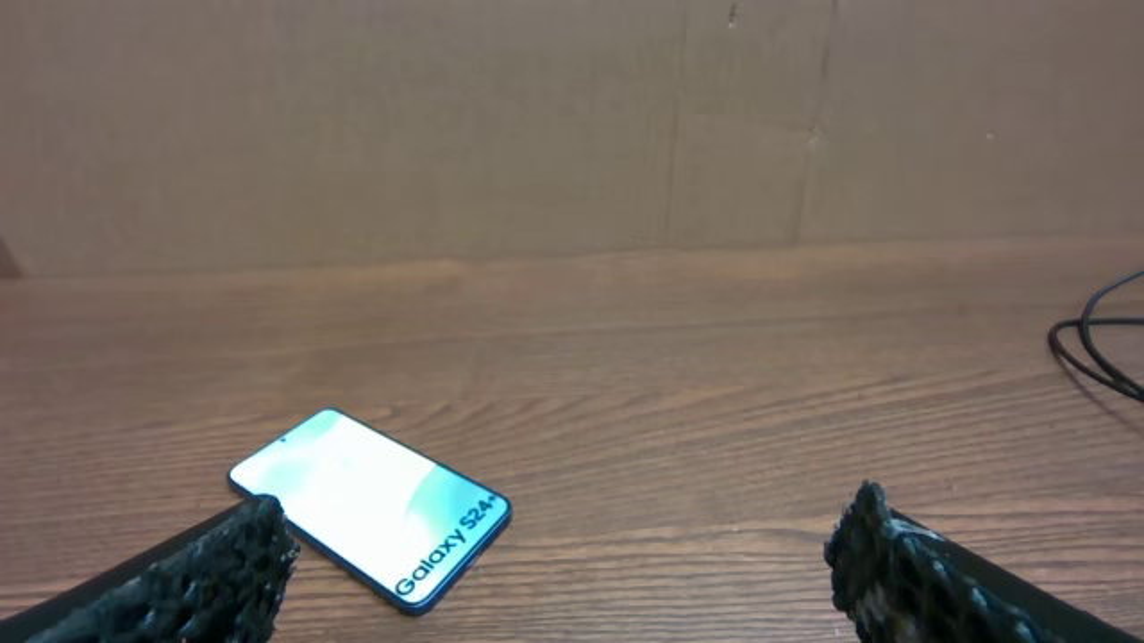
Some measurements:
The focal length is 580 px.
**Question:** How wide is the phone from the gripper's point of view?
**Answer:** 2.8 in

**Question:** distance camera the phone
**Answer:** 12.0 in

